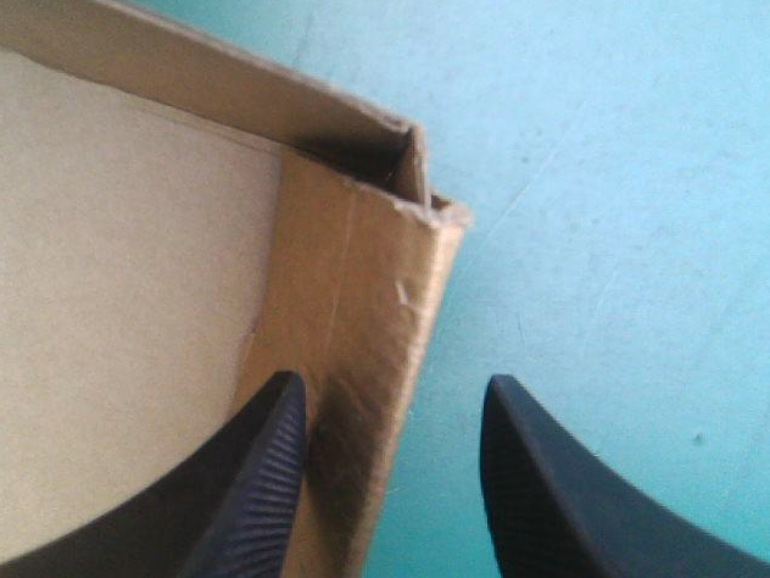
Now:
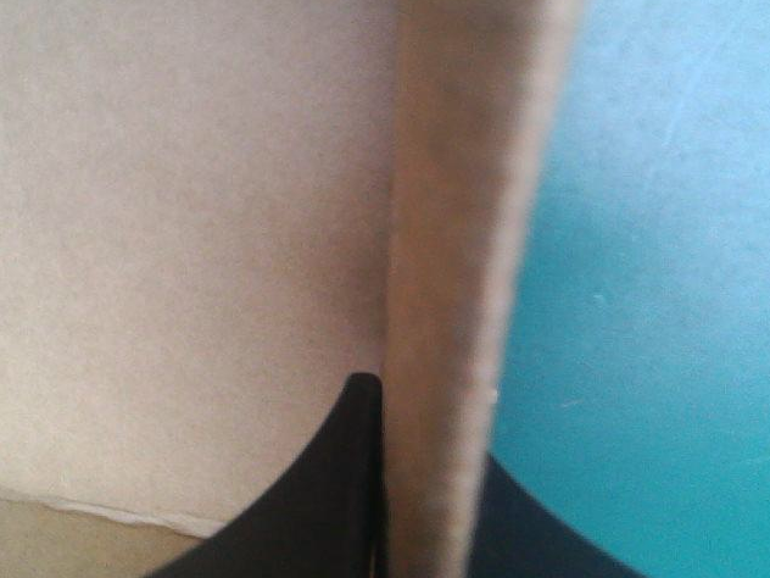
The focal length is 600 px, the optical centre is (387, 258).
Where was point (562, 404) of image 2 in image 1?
[392, 490]
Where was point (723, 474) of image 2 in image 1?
hidden
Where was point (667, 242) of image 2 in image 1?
[453, 375]
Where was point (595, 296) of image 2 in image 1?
[411, 412]
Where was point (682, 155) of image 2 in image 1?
[458, 322]
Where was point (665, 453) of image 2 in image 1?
[463, 524]
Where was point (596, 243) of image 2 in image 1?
hidden
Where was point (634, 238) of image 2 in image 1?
[433, 373]
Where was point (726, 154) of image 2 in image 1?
[483, 322]
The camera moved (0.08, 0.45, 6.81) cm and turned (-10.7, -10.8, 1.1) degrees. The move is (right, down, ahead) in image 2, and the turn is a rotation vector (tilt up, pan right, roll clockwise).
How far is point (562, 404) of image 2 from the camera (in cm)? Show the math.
In image 1: (392, 490)
Lens distortion: small
Corrected for the turn = (392, 490) rotated by (10.7, 10.8, -1.1) degrees = (507, 370)
Disparity in x = 507 − 562 = -55 px
Pixels from centre = 507 − 387 = 120 px
Depth = (focal length × move right − pixels from centre × move ahead) ÷ disparity = (600 × 0.08 − 120 × 6.81) ÷ (-55) = (48 − 817.2) ÷ (-55) = -769.2 ÷ (-55) = 14.0 cm
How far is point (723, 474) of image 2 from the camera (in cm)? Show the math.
In image 1: hidden, so can't triangulate
Depth by eye ≈ 14.5 cm
